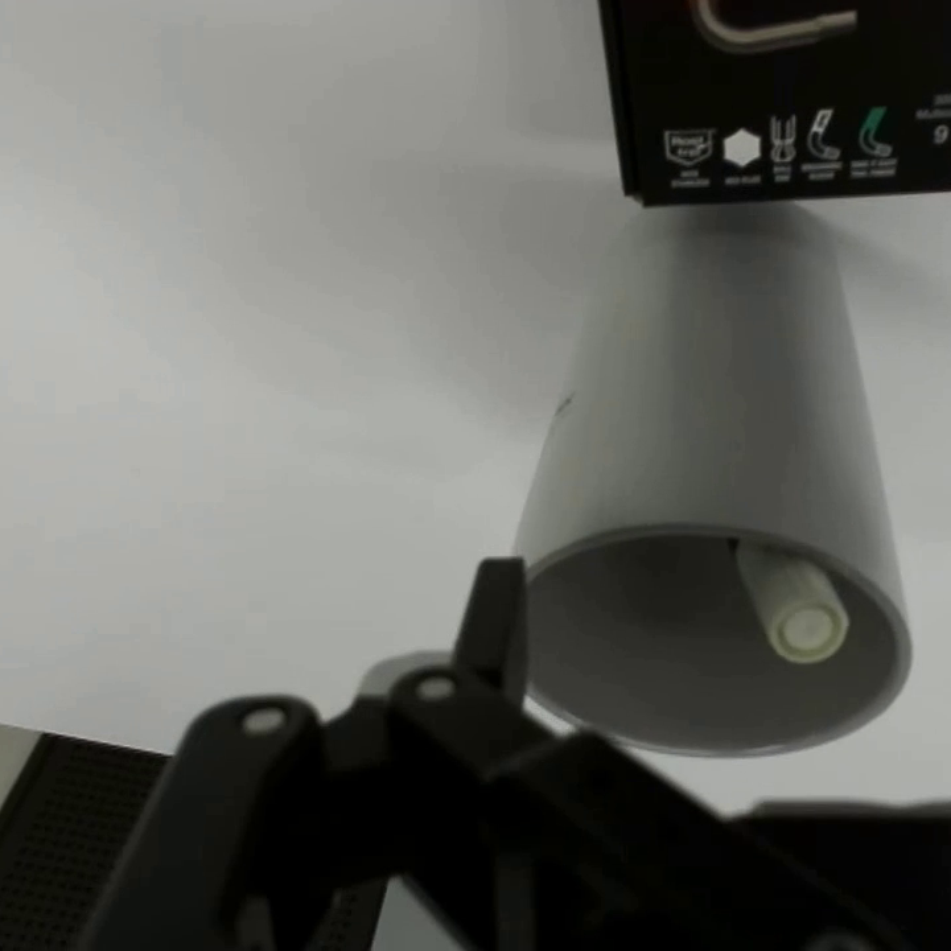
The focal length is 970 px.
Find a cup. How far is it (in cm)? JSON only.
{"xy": [704, 398], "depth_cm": 19.7}
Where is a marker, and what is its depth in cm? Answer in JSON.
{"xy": [797, 613], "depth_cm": 16.1}
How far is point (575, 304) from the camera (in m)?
0.290
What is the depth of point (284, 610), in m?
0.434
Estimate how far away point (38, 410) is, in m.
0.350
